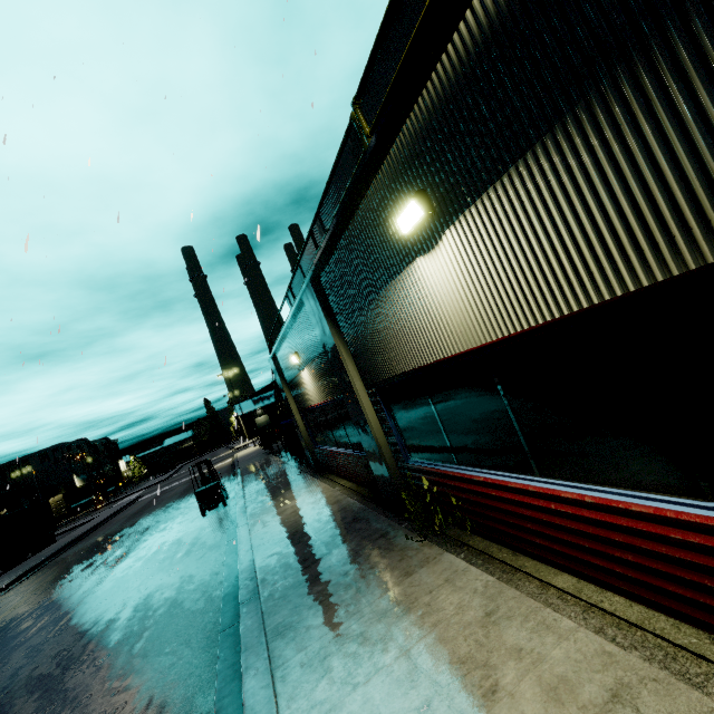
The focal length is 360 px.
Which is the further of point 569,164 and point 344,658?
point 344,658

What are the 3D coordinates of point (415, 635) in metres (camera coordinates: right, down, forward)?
(0.60, 2.84, 3.65)

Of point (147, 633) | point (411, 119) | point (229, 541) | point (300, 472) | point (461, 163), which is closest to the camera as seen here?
point (461, 163)

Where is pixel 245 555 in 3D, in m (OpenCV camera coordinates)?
(-2.45, 4.37, 7.89)

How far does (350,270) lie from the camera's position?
5.90 meters

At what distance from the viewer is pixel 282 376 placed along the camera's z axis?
14609mm

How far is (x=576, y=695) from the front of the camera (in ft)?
8.21

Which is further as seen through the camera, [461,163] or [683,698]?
[461,163]

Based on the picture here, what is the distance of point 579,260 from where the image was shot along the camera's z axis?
257 cm

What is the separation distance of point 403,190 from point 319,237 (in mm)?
24365

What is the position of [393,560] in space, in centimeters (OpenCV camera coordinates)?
(53, 298, 523)

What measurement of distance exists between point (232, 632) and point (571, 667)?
4.86m

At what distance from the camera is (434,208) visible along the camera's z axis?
12.1 ft

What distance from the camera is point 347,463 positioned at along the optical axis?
10.4 metres

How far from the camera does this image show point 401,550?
542cm

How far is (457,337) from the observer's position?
13.3 ft

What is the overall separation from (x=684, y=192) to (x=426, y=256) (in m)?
2.35

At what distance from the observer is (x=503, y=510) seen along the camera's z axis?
440 centimetres

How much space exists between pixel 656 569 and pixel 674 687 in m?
0.78

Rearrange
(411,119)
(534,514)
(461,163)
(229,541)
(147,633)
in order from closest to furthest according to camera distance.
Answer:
(461,163) < (411,119) < (534,514) < (147,633) < (229,541)

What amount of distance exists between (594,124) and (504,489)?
3644 millimetres

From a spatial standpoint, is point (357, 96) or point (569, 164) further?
point (357, 96)

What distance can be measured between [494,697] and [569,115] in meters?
4.19
